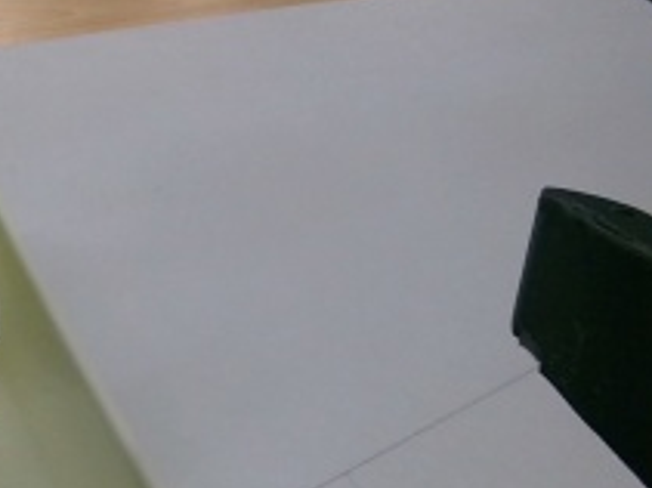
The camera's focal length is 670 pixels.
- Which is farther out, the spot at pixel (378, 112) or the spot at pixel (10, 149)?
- the spot at pixel (378, 112)
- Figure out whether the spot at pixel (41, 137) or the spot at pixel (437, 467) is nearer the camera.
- the spot at pixel (437, 467)
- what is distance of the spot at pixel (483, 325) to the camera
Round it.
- approx. 33 centimeters
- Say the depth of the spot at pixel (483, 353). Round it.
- approx. 32 centimeters
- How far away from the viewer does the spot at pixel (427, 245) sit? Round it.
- approx. 36 centimeters
